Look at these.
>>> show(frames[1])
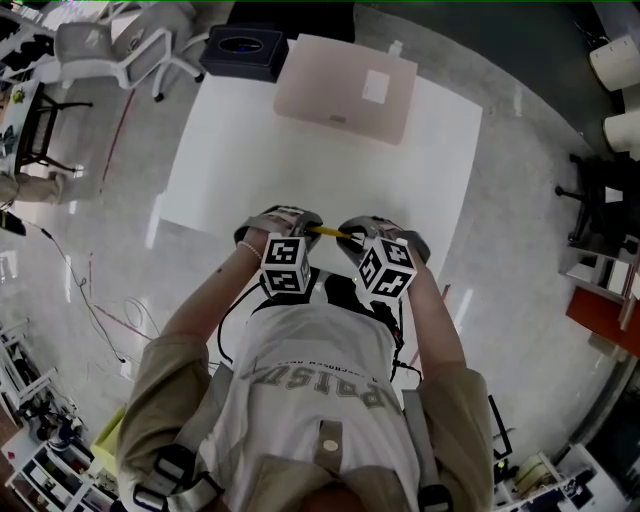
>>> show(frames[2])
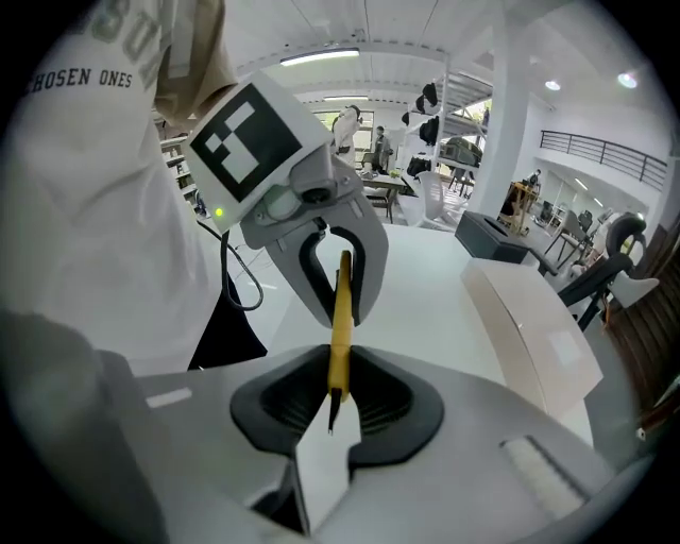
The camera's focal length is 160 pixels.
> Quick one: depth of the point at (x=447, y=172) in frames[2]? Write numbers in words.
Four hundred sixty-six centimetres
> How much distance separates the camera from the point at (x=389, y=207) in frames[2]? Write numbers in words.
Two hundred eleven centimetres
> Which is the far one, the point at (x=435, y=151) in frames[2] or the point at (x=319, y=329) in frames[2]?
The point at (x=435, y=151) in frames[2]
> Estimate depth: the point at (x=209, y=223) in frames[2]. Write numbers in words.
Two hundred thirty centimetres
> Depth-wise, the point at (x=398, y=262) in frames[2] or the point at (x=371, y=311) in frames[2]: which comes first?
The point at (x=371, y=311) in frames[2]
